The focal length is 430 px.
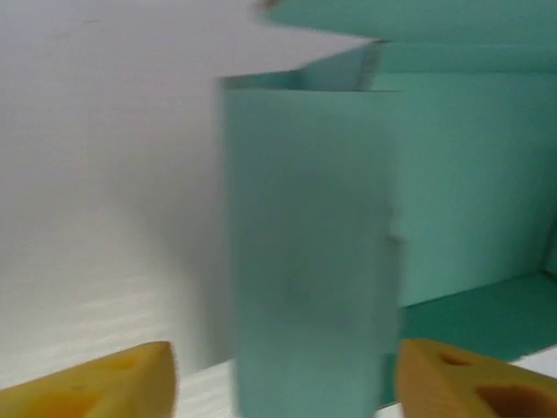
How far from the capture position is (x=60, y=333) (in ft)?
0.39

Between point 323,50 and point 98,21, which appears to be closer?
point 98,21

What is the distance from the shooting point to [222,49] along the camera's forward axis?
6.21 inches

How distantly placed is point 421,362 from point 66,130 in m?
0.11

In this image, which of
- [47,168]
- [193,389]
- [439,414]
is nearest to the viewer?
[439,414]

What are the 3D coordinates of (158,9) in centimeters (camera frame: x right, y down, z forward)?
(-4.1, -6.7, 14.4)

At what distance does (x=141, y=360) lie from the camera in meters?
0.08

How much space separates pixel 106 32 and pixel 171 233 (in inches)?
2.60

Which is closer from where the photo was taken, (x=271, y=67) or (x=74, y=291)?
(x=74, y=291)

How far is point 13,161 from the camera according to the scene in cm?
11.6

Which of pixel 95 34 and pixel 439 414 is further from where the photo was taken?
pixel 95 34

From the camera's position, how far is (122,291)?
0.13 metres

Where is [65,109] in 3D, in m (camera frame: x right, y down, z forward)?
(-0.062, -0.029, 0.125)

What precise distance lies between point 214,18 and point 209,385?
12.9 cm

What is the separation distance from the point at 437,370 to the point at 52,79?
0.12 metres

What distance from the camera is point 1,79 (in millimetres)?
116

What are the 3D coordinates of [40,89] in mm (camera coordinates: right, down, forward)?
(-67, -34, 121)

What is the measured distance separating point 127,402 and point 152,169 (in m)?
0.09

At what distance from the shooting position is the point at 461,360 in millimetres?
80

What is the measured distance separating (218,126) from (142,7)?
0.151 feet

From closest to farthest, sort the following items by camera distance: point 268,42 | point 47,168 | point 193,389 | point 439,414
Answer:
point 439,414 < point 47,168 < point 193,389 < point 268,42

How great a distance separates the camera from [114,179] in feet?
0.43

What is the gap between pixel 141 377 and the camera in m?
0.07
